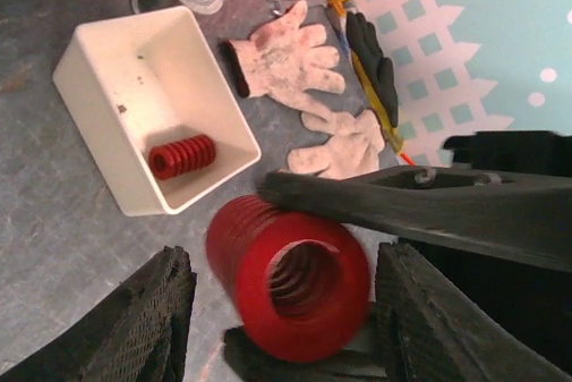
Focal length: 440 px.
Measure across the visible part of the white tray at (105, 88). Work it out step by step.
Physical span ≈ 12.1 cm
Edge pixels: (85, 141), (221, 72)
Apparent span = √((221 - 85)² + (141 - 72)²) = 153 px
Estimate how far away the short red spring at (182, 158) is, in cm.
37.3
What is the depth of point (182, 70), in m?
0.392
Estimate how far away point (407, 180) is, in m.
0.141
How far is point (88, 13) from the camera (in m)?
0.389
